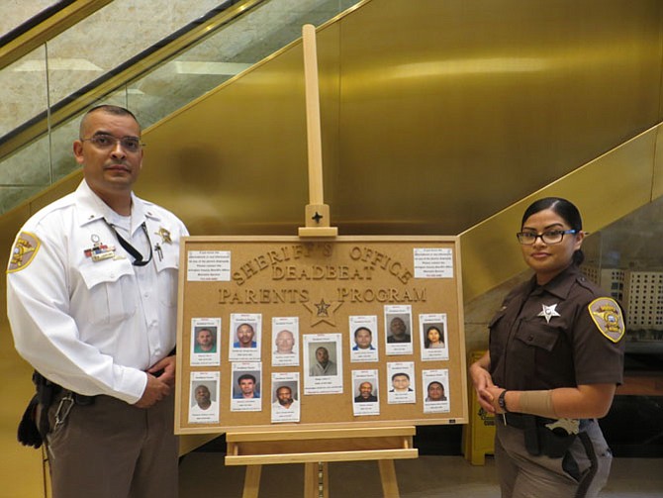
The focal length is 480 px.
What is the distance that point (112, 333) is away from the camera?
5.27 ft

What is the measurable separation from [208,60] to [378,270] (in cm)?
152

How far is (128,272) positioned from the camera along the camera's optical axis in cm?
162

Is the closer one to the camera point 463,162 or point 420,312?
point 420,312

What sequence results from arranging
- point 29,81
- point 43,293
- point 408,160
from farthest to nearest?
point 408,160, point 29,81, point 43,293

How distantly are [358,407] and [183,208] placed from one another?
144 cm

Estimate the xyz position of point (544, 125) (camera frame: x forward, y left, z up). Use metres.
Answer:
(2.70, -1.19, 0.69)

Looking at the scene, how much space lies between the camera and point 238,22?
2.48 meters

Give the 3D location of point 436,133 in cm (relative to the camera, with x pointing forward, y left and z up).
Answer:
(270, -59, 65)

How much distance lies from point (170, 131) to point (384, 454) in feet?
5.96

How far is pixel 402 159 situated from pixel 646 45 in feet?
4.96

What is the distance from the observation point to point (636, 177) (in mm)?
2557

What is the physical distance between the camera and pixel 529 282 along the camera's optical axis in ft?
5.70

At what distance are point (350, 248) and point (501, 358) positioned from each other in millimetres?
657

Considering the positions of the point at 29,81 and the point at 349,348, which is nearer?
the point at 349,348

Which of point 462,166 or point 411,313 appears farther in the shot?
point 462,166

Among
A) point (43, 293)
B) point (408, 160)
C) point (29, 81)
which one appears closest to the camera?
point (43, 293)

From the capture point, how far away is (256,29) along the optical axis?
8.18ft

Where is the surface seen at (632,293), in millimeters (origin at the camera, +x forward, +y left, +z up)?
(3252, -2028, -300)

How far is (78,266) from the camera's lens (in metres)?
1.55

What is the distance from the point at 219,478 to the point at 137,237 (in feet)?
6.36

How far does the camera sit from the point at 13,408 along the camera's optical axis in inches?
89.7

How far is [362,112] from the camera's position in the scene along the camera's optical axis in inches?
104
